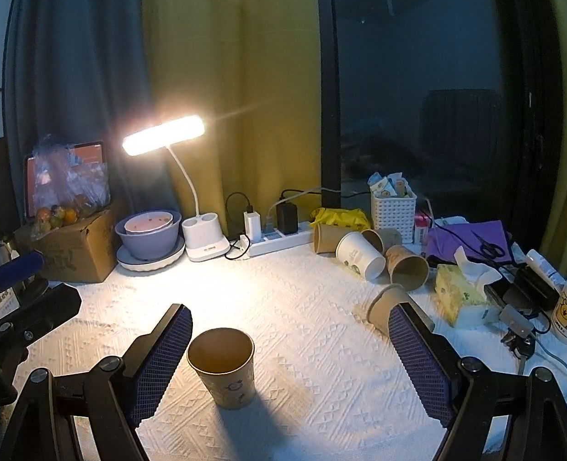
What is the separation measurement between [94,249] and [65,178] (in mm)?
213

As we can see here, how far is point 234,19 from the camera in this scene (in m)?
0.495

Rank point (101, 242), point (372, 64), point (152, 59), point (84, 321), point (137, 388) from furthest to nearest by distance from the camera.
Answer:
point (372, 64) > point (101, 242) > point (152, 59) > point (84, 321) > point (137, 388)

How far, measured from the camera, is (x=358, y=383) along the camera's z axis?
308 millimetres

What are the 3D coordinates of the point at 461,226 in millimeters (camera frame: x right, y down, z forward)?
(425, -9, 580)

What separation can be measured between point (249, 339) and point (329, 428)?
0.137 meters

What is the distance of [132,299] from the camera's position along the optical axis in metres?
0.480

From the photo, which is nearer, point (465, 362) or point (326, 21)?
point (465, 362)

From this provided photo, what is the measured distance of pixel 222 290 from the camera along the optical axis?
518 millimetres

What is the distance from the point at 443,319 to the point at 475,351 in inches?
3.28

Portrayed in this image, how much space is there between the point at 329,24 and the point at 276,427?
31.61 inches

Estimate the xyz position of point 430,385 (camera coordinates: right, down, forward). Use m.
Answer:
(0.047, 0.050, 0.071)

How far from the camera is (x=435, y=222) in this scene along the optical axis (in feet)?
2.042

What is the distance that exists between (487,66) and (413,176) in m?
0.594

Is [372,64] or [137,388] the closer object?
[137,388]

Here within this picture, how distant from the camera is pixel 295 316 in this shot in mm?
439

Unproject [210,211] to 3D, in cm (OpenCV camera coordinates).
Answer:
(-18.0, -4.7, 67.5)

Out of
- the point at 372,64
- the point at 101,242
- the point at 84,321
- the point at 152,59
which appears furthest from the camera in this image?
the point at 372,64

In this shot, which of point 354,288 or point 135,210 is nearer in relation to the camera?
point 354,288

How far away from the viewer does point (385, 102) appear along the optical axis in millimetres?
692

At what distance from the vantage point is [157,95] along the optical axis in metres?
0.522

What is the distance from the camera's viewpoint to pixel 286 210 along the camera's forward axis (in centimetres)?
65.5

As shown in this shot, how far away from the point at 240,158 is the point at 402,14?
2.156ft
